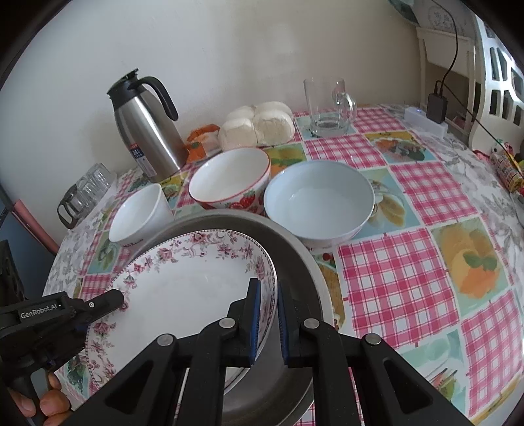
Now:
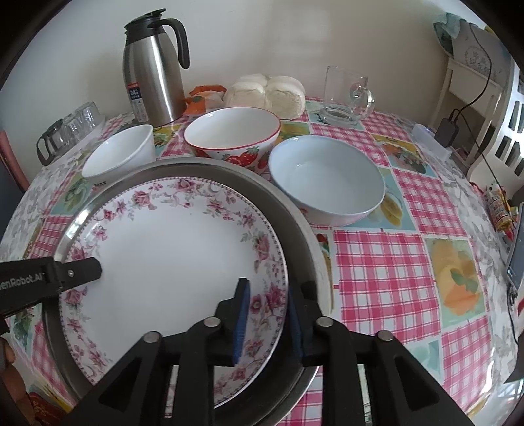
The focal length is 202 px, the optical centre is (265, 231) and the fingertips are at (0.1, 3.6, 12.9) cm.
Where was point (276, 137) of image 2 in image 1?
[269, 172]
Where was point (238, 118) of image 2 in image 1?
[232, 163]
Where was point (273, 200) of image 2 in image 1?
[273, 234]
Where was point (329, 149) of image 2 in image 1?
[317, 171]
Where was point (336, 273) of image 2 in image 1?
[344, 287]
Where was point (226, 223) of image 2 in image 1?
[234, 261]
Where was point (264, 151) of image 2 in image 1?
[261, 190]
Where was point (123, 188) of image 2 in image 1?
[149, 247]
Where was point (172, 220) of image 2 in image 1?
[191, 268]
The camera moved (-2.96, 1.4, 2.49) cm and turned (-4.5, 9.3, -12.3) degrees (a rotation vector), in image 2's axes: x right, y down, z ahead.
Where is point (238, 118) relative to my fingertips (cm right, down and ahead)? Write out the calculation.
Match in image 1: (232, 163)
Lens distortion: too large to triangulate
Depth by eye ≈ 24.2 cm
Right of the camera ≈ -3.7 cm
Down from the camera ≈ -15.4 cm
Offset = (right, down, depth) - fingertips = (-3.7, -15.4, 24.2) - (0.1, 3.6, 12.9) = (-3.8, -19.0, 11.3) cm
Between the fingers? no
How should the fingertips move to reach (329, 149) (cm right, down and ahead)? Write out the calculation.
Match in image 1: (317, 171)
Lens distortion: small
Corrected for the turn = (317, 171) rotated by (4.5, -9.3, 12.3) degrees = (297, 165)
Parallax in x = 297 - 329 = -32 px
Pixels from centre = 297 - 265 = 32 px
Depth = (focal length * move right - pixels from centre * move ahead) / parallax = (202 * (-2.96) - 32 * 2.49) / (-32) = (-597.92 - 79.68) / (-32) = -677.6 / (-32) = 21.2 cm
Right of the camera ≈ 7.4 cm
Down from the camera ≈ -9.5 cm
Offset = (right, down, depth) - fingertips = (7.4, -9.5, 21.2) - (0.1, 3.6, 12.9) = (7.3, -13.1, 8.3) cm
Between the fingers? no
